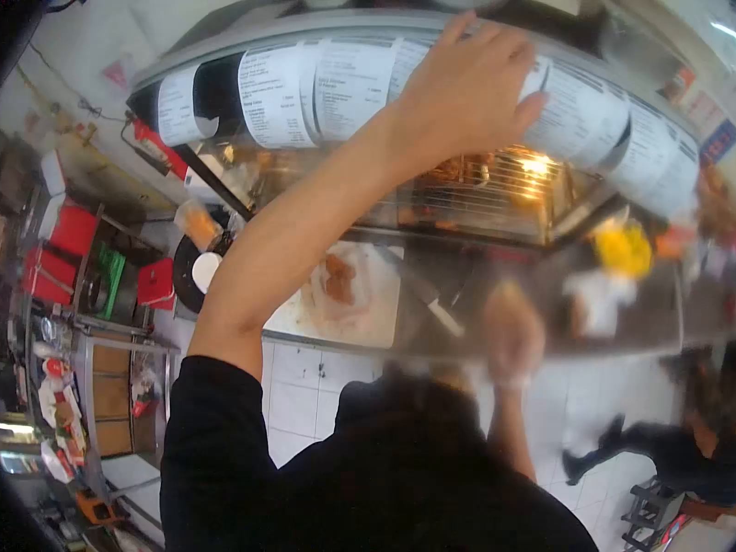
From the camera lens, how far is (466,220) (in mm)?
695

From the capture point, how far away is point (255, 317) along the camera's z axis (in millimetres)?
233

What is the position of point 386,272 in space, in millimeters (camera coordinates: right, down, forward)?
(52, -11, 820)

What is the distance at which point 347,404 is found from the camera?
0.664 meters

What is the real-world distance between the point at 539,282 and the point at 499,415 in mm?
503

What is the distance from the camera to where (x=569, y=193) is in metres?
0.545

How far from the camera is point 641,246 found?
2.116 ft

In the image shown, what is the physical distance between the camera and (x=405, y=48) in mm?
208

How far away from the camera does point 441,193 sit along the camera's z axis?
0.692 m

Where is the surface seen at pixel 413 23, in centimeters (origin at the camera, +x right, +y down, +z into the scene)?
(3.9, -25.4, 19.7)

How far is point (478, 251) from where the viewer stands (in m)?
0.716

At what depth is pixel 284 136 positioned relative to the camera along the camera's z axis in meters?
0.298

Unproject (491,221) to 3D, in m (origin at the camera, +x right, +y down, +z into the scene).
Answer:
(0.318, -0.141, 0.679)
